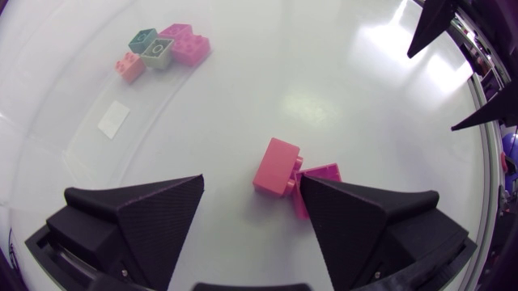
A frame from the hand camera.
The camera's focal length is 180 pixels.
<question>Would you mind estimating how wide the pink brick at (273, 180) is?</question>
<answer>0.8 inches</answer>
<question>how big is the pink brick at (273, 180) lengthwise</question>
<answer>1.2 inches</answer>
<question>What depth would a depth sensor at the camera report for the pink brick at (273, 180)?</question>
<answer>3.9 inches</answer>
